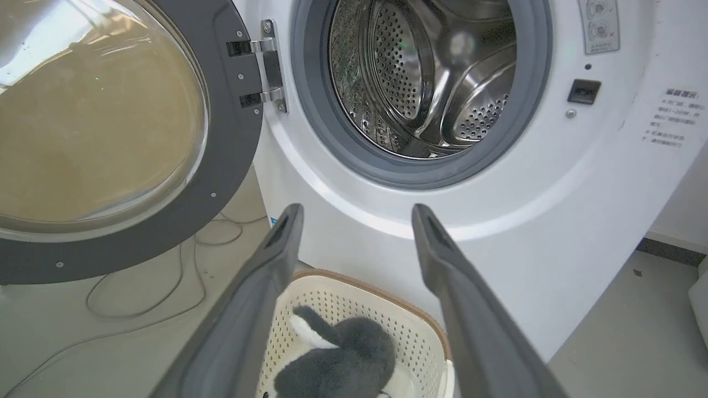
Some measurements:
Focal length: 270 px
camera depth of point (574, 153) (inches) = 10.9
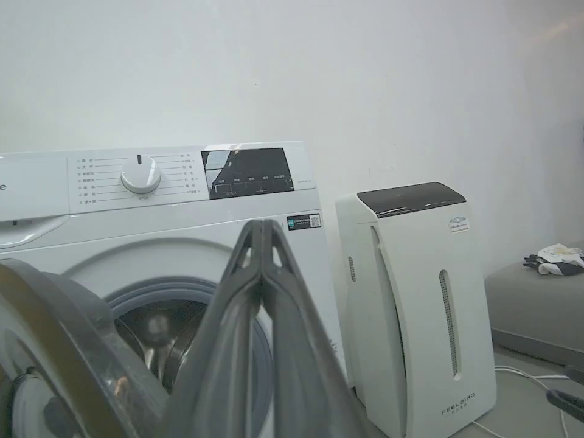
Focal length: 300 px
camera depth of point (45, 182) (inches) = 14.5
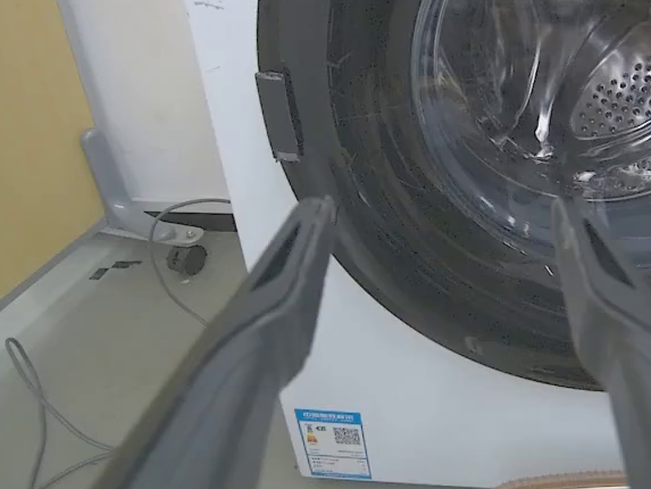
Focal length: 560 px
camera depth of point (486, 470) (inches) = 22.7
